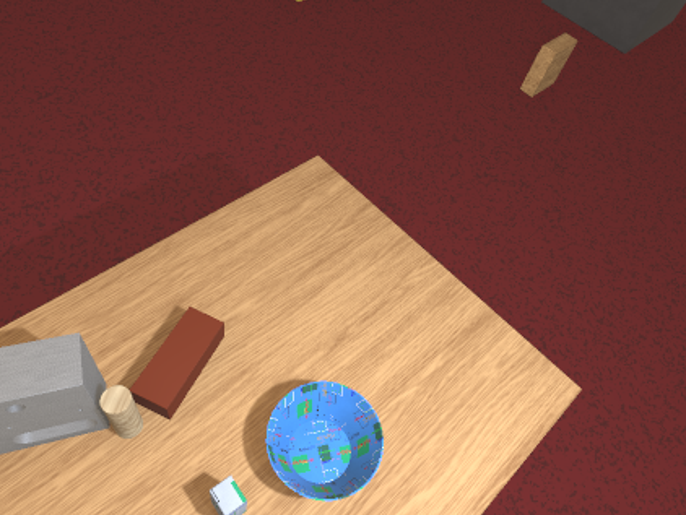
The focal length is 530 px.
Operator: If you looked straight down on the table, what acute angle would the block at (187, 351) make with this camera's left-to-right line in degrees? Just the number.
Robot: 67
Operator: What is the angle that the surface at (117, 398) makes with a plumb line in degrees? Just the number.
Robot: 90
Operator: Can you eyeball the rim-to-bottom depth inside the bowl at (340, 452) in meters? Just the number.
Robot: 0.047
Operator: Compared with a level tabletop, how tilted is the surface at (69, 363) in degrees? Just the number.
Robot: 0
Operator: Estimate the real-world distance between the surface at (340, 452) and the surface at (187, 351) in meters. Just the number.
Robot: 0.202
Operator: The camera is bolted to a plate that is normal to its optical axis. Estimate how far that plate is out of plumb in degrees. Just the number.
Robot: 53
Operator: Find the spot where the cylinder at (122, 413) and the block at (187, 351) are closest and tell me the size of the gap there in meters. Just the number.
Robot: 0.009
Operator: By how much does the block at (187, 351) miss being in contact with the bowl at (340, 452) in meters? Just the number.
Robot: 0.102
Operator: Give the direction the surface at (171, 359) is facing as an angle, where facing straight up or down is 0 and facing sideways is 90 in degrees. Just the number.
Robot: 0
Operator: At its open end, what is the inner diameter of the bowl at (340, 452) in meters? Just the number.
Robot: 0.118
